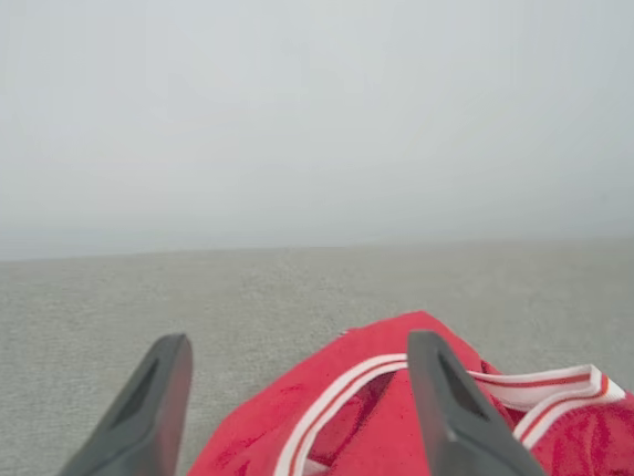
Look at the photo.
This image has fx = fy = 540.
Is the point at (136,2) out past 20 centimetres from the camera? Yep.
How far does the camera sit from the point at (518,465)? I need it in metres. That's 0.071 metres.
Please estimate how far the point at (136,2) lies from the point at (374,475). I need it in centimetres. Just about 40.1 centimetres.
